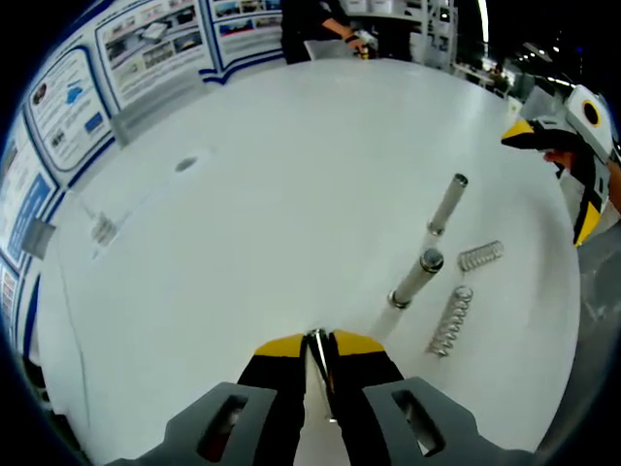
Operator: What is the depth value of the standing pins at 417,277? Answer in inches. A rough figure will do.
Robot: 4
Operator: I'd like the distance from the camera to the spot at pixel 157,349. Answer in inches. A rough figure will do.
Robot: 4
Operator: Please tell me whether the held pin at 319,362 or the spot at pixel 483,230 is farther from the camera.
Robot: spot at pixel 483,230
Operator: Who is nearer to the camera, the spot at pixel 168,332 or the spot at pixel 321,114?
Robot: spot at pixel 168,332
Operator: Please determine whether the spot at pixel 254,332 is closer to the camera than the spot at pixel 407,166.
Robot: Yes.
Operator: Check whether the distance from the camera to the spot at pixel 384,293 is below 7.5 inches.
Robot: Yes.
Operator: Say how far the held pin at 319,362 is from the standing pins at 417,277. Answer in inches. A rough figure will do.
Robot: 3
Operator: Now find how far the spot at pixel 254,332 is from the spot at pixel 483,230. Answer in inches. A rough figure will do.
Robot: 9
